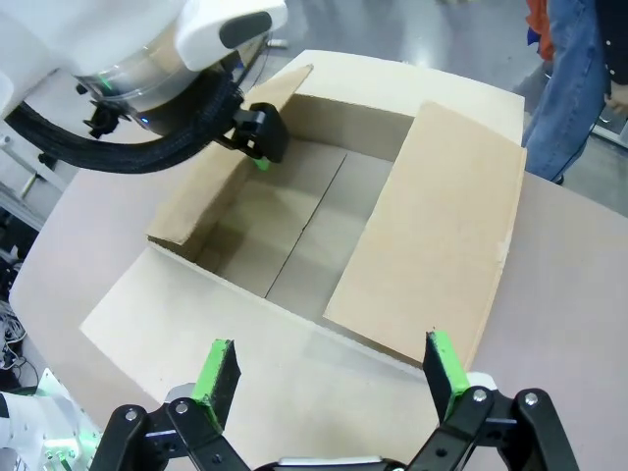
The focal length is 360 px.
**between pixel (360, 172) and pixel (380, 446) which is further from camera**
Pixel (360, 172).

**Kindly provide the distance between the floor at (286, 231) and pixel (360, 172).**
125 mm.

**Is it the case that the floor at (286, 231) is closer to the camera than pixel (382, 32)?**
Yes.

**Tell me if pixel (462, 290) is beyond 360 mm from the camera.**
No.

